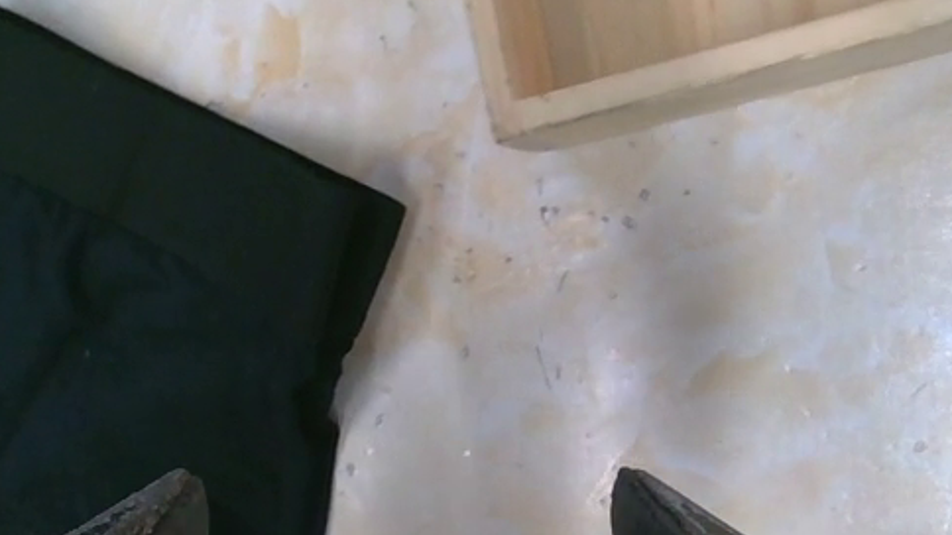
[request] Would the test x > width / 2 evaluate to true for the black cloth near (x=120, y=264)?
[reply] No.
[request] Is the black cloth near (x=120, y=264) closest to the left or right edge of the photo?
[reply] Left.
